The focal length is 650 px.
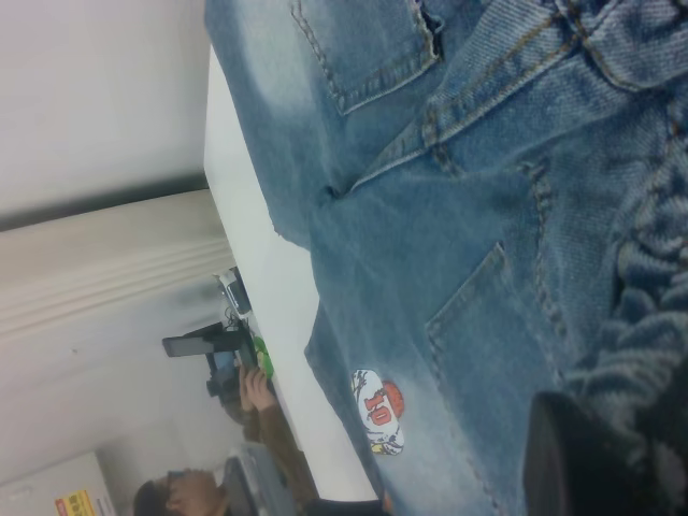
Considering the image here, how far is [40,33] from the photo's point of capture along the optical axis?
616 mm

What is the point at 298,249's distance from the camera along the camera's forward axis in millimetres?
590

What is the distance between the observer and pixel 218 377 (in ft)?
8.88

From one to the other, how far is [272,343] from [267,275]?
6.25 inches

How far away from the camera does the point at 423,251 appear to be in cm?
29.8

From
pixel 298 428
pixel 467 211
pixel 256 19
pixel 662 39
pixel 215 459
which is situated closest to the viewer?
pixel 662 39

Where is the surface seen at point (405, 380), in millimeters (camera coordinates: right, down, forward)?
(38, 65, 372)

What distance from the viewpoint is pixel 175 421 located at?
11.204 feet

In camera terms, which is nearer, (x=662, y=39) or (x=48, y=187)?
(x=662, y=39)

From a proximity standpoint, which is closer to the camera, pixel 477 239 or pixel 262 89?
pixel 477 239

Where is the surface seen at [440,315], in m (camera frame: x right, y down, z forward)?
(0.047, 0.023, 0.304)

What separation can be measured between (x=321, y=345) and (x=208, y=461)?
3163 mm

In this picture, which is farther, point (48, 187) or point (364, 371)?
point (48, 187)

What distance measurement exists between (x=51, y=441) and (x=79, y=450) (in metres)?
0.14

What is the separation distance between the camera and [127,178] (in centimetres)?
104.3

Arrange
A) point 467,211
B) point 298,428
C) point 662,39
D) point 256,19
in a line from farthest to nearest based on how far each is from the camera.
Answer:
point 298,428 → point 256,19 → point 467,211 → point 662,39

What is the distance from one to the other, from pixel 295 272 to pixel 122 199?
23.74 inches

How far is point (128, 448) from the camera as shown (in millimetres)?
3339

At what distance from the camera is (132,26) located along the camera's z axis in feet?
2.15

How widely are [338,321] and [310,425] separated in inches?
16.92

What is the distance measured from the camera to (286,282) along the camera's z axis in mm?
686

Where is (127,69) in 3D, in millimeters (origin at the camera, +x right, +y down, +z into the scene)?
(-234, -218, 730)

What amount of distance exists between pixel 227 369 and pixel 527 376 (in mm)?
2530
